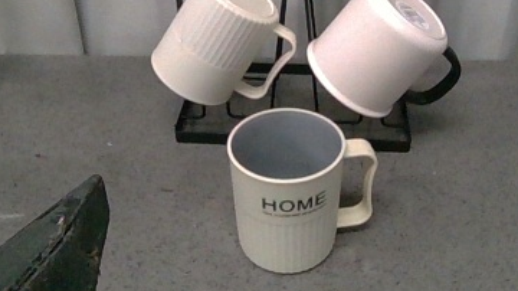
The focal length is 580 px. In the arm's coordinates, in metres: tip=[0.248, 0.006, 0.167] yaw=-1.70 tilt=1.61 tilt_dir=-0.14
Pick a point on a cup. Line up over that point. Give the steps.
Cup: pixel (287, 151)
Spot straight below the gripper: below the image
Error right in the image ≈ -0.012 m
Error up in the image ≈ 0.295 m
Image right, in the arm's axes = (cos(yaw), sin(yaw)) = (cos(-1.70), sin(-1.70)) = (-0.129, -0.992)
Image up, in the arm's axes = (-sin(yaw), cos(yaw)) = (0.992, -0.129)
Move = error right × image right + error up × image up = -0.012 × (-0.129, -0.992) + 0.295 × (0.992, -0.129) = (0.294, -0.026) m
Goal = tip + move = (0.248, 0.006) + (0.294, -0.026) = (0.542, -0.020) m
Length of the move = √(0.294² + (-0.026)²) = 0.295 m
Lined up to begin with (within 0.02 m)? 0.295 ≥ 0.02, so no
